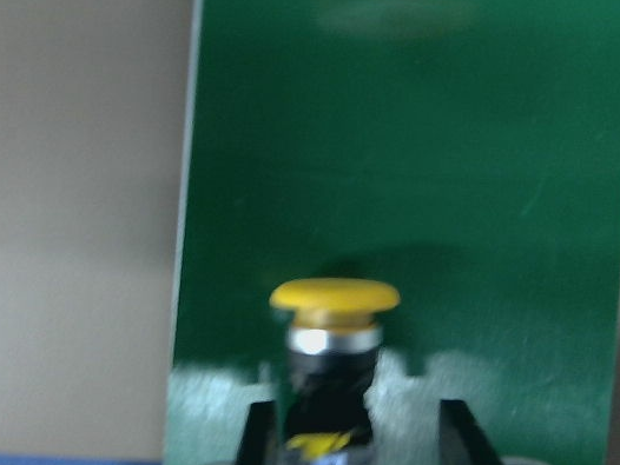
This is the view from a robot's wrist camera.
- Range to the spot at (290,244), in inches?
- About 7.2in from the camera.
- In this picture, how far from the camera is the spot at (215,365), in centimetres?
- The camera is 18.6cm from the spot at (215,365).
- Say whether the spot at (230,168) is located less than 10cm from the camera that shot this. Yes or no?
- no
